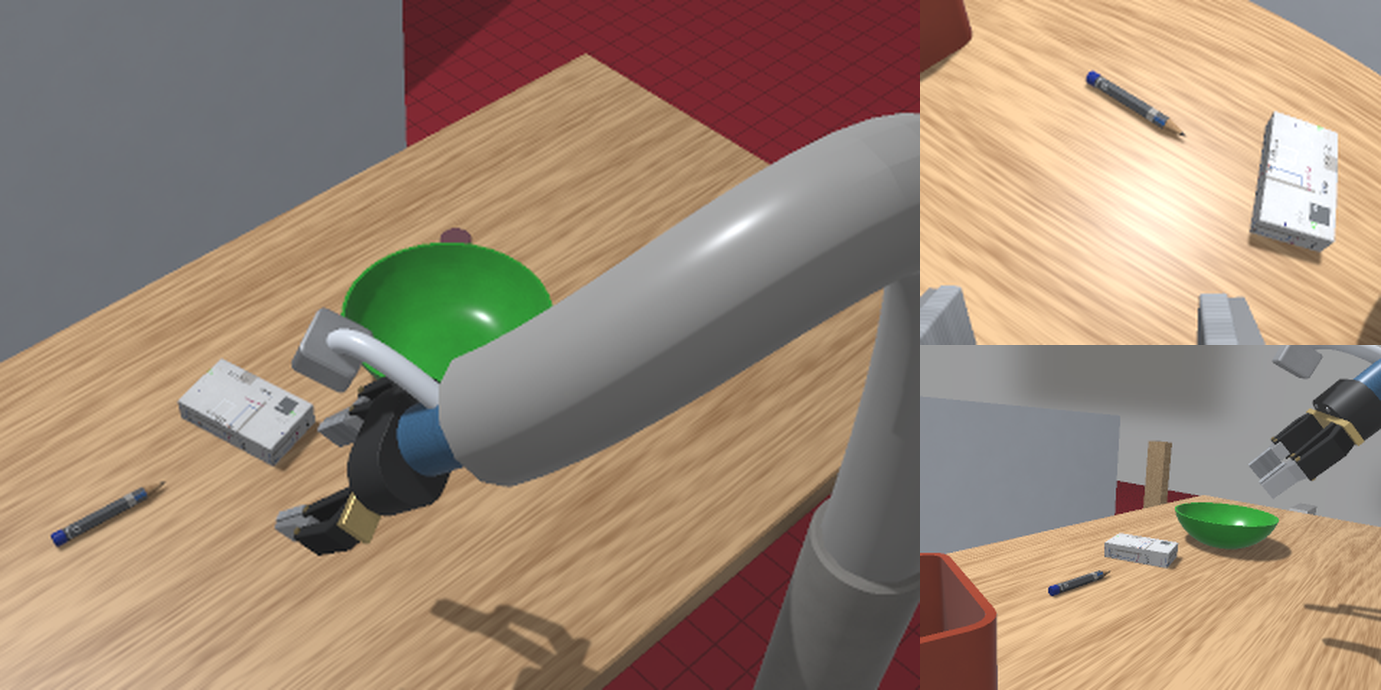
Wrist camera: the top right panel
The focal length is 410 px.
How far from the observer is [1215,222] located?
0.266 metres

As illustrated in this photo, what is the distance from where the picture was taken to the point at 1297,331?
0.766 ft

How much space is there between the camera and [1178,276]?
245 mm

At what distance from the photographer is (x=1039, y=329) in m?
0.221

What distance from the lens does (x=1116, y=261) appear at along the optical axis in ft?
0.808

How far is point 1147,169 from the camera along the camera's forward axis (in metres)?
0.281

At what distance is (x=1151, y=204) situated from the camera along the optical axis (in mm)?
268
